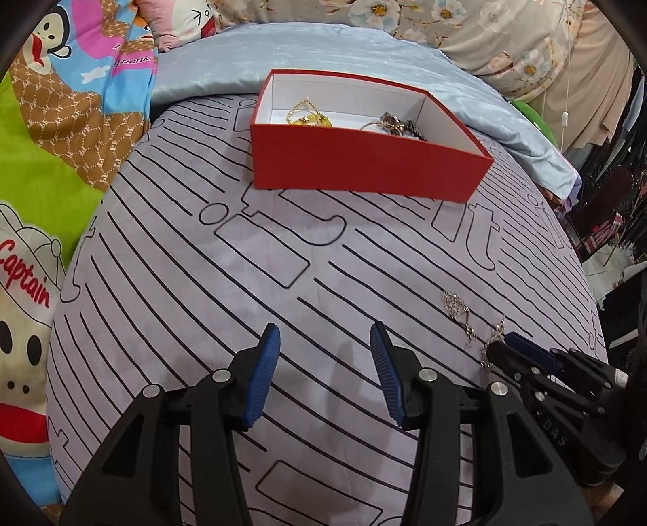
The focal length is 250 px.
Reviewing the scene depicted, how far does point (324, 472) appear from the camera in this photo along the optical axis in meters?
0.108

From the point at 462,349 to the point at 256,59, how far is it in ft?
1.824

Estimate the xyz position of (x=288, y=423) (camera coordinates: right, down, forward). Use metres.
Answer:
(-0.021, 0.094, 0.123)

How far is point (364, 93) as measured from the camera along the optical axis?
0.289 meters

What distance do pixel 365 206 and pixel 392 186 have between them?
3.5 centimetres

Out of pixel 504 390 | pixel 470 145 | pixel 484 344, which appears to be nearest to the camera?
pixel 504 390

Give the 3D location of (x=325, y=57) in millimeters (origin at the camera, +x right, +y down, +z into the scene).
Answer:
(3, -443, 403)

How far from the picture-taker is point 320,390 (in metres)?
0.137

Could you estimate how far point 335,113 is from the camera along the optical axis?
1.022 feet

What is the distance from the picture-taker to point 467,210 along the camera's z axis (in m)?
0.238

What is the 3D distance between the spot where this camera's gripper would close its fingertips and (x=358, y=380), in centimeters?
4.7

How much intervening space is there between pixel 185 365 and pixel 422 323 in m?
0.165

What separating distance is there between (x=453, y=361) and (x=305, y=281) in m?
0.124

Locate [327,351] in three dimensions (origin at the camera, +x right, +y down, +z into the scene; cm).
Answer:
(0.3, 5.6, 15.0)

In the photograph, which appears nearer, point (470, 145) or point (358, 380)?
point (358, 380)

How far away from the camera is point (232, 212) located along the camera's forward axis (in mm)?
195

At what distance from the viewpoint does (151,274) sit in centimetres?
15.5

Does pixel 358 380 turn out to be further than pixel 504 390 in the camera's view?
Yes

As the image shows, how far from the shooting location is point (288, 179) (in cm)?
20.7

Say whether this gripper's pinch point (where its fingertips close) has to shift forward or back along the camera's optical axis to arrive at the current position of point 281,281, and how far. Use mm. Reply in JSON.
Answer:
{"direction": "forward", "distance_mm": 40}

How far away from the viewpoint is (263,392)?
85 millimetres

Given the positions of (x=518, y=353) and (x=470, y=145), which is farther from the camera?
(x=470, y=145)

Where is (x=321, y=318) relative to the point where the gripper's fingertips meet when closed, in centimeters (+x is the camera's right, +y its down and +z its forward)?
(-0.1, 0.2, 3.0)

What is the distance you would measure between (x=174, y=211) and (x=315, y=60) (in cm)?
42.9

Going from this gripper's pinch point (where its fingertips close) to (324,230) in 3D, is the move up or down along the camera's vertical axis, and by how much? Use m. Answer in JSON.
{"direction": "up", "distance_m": 0.061}

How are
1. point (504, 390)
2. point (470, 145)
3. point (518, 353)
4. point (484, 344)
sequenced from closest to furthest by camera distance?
1. point (504, 390)
2. point (518, 353)
3. point (484, 344)
4. point (470, 145)

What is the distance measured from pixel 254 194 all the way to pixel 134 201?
0.125m
